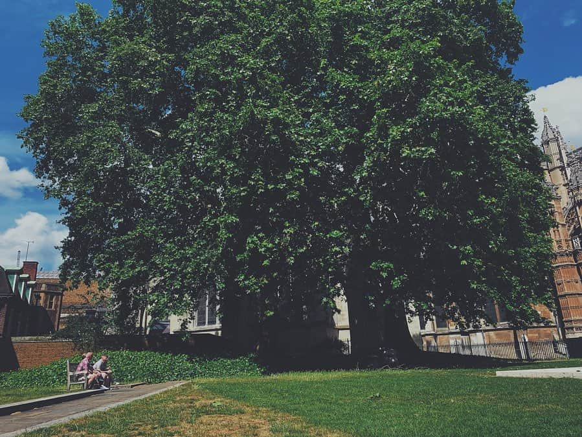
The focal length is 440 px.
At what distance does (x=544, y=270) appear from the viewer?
78.3 feet

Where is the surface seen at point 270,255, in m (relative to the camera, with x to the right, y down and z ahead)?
(-0.83, 1.50, 17.56)

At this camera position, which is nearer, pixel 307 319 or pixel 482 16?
pixel 482 16

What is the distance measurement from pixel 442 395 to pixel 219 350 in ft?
45.7

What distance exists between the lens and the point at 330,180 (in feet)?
65.8

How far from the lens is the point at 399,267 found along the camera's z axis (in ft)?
62.8

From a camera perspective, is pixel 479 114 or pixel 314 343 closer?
pixel 479 114

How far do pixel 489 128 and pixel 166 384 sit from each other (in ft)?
55.2

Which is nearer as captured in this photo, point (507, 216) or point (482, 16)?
point (507, 216)

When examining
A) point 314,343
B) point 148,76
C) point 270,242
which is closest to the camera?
point 270,242

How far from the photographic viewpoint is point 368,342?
2288 centimetres

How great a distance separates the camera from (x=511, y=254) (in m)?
19.3

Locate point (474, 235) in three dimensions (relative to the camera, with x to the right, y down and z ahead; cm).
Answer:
(784, 71, 1867)

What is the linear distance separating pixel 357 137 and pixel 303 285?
721 centimetres

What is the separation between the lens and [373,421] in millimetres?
6906

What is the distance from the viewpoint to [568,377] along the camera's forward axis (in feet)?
41.0

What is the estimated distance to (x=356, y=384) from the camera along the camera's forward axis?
12.8 m

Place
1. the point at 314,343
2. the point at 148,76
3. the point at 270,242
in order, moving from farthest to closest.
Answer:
the point at 314,343 > the point at 148,76 > the point at 270,242

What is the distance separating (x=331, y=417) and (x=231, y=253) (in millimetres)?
11918

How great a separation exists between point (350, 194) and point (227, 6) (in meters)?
11.8

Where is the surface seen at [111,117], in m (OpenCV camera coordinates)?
(-9.18, -5.15, 22.31)

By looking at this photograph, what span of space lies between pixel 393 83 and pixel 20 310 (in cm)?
3512

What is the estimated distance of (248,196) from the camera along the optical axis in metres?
18.4
